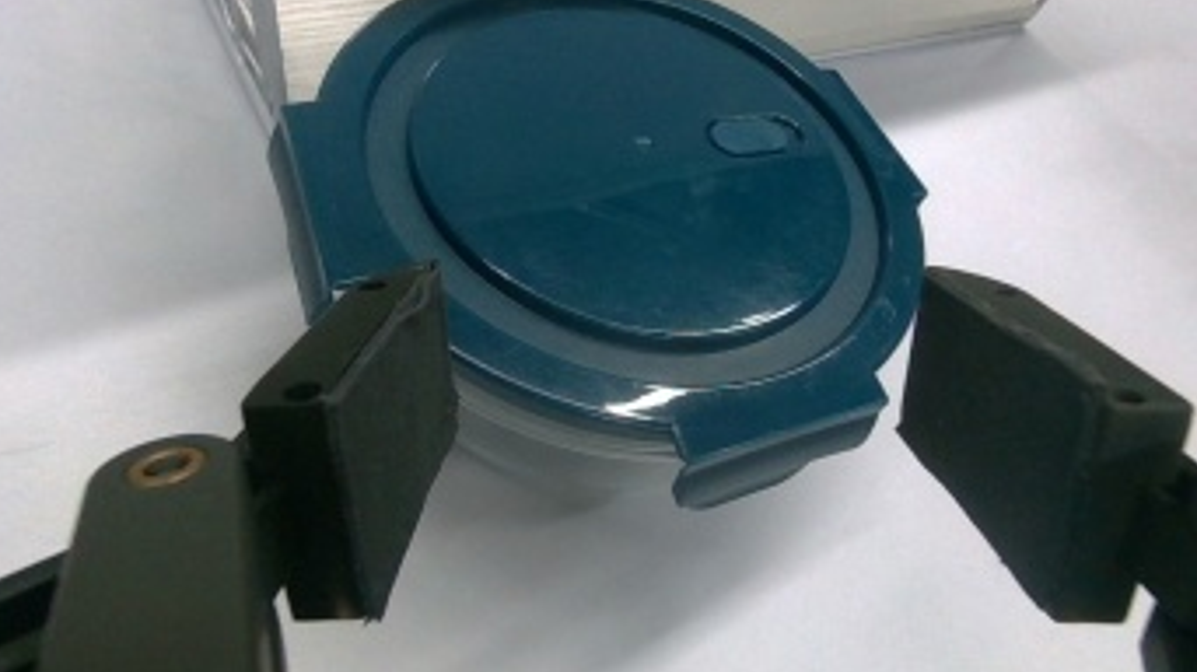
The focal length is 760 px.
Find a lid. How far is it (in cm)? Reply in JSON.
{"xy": [565, 134], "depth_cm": 17.7}
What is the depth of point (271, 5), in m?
0.197
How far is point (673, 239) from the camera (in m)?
0.168
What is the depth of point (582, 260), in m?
0.158
